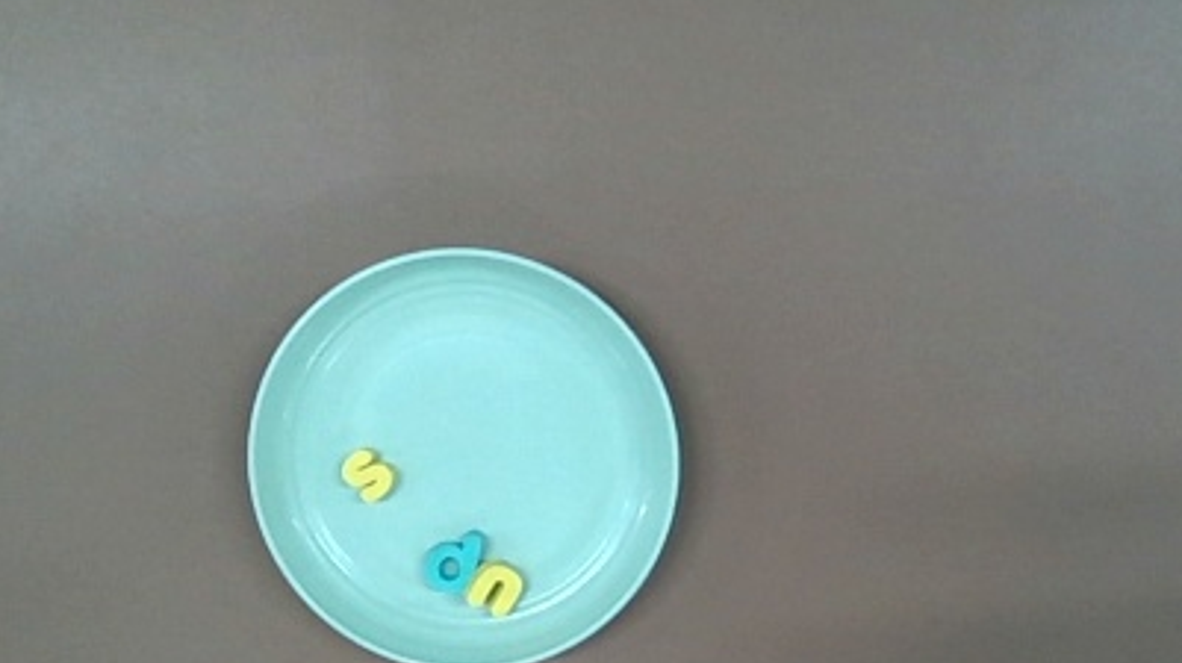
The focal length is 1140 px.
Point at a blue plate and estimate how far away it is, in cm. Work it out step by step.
Position in the image: (514, 408)
Edges: (249, 459), (679, 459)
Apparent size = 679 - 249 = 430 px
Actual size ≈ 19.8 cm
Depth = focal length × actual size / apparent size = 1140 × 19.8 / 430 = 52.5 cm
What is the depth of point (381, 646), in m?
0.545
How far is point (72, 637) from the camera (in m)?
0.571
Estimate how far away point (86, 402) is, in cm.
54.8
